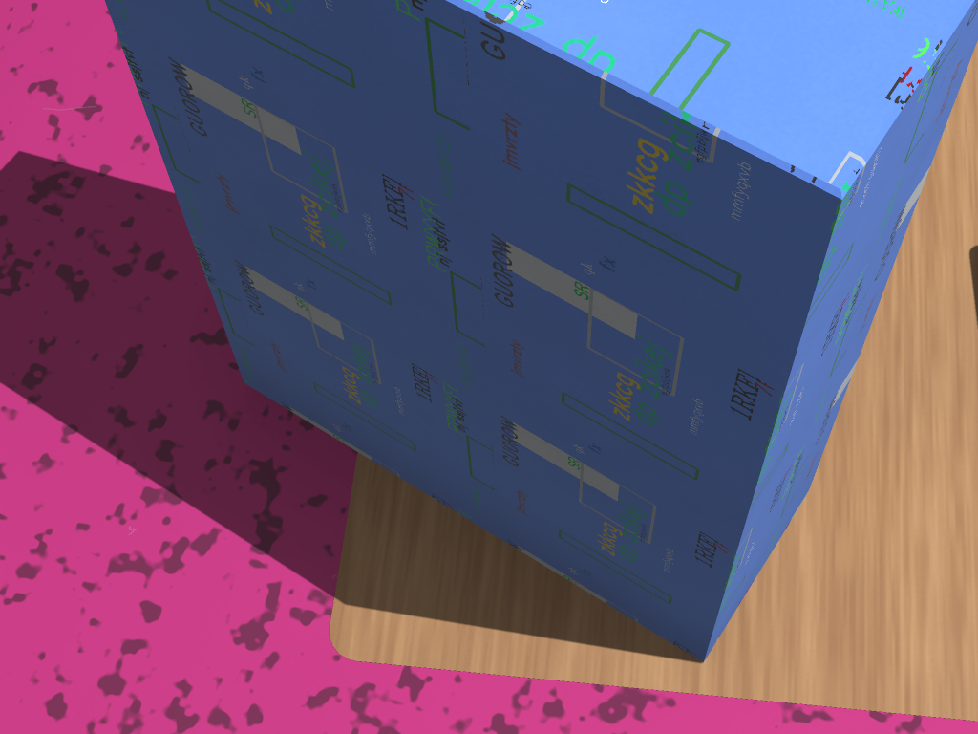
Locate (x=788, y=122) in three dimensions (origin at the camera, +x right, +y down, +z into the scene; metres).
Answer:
(0.041, -0.034, 0.219)

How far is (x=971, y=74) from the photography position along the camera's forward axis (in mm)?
481

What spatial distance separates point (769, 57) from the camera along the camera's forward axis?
22.4 centimetres

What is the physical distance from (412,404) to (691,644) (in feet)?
0.303

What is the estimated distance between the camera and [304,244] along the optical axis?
1.102ft

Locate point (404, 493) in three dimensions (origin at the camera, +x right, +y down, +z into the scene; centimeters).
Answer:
(-2.2, 3.4, 42.3)

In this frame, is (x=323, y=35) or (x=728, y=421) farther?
(x=728, y=421)

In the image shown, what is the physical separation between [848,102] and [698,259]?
38 mm

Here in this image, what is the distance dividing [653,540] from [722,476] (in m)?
0.051

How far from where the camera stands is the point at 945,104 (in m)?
0.260

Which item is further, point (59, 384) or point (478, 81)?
point (59, 384)

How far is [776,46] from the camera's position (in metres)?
0.225

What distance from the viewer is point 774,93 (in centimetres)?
22.2

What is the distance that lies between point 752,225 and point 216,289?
191 millimetres

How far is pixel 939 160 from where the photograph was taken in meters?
0.467

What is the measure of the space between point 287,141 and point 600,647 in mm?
165

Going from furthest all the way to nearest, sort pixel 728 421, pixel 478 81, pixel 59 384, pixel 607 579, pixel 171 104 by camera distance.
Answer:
pixel 59 384 > pixel 607 579 > pixel 171 104 > pixel 728 421 > pixel 478 81

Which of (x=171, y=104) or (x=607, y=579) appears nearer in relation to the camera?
(x=171, y=104)

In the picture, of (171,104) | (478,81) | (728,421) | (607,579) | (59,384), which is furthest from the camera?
(59,384)

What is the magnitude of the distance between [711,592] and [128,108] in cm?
24.2

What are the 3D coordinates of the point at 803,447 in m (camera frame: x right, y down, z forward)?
(0.068, 0.017, 0.344)

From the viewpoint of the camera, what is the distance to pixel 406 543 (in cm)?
41.6

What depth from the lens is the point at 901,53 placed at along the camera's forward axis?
224 mm
